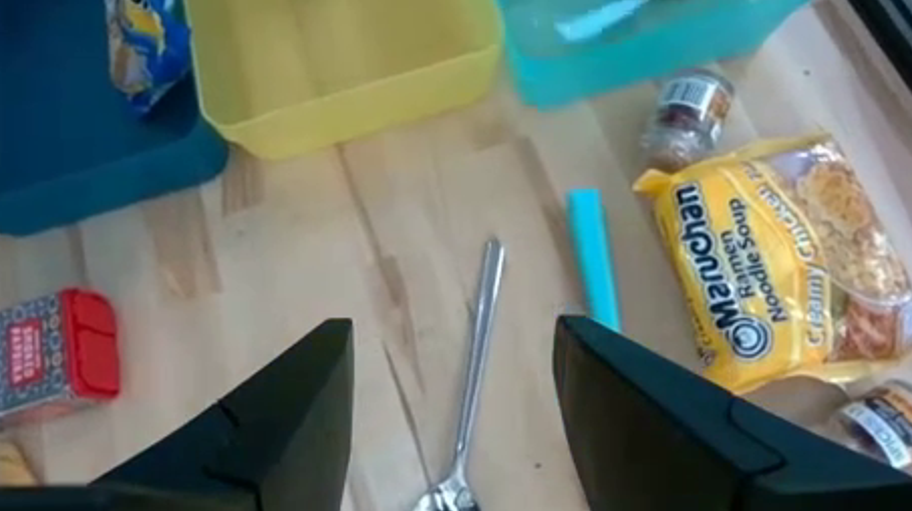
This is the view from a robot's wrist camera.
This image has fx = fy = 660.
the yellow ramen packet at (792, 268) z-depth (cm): 34
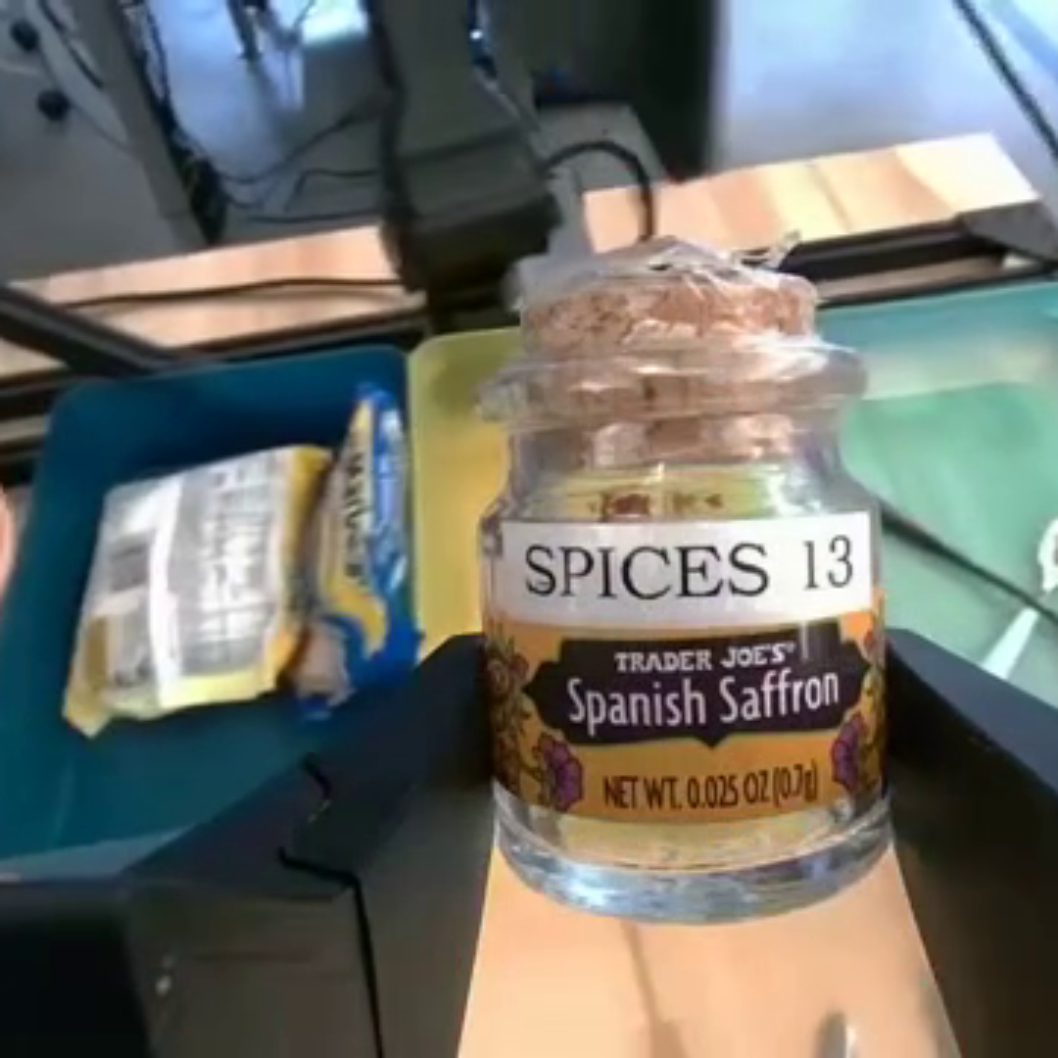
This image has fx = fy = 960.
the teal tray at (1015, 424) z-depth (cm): 55
